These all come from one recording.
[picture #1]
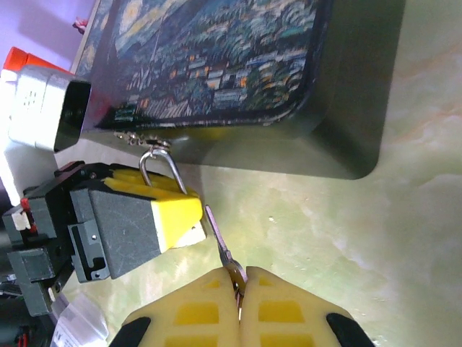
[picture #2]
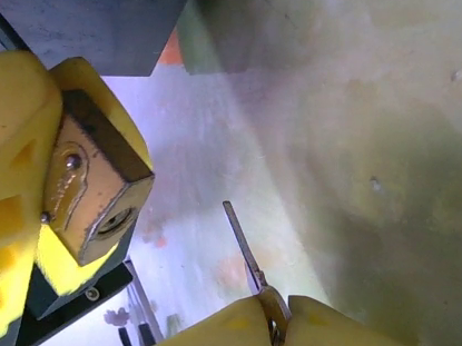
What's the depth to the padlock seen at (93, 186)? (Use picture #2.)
~8.7 centimeters
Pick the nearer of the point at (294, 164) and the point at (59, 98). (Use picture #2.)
The point at (59, 98)
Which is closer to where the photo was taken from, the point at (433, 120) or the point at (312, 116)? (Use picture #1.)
The point at (312, 116)
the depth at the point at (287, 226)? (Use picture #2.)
~11.7 centimeters
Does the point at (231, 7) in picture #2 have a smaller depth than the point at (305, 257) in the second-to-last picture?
Yes
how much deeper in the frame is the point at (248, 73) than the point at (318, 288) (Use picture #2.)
~2.4 centimeters
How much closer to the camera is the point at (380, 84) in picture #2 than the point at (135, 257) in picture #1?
9.9 centimeters
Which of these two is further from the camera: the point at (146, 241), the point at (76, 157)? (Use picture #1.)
The point at (76, 157)
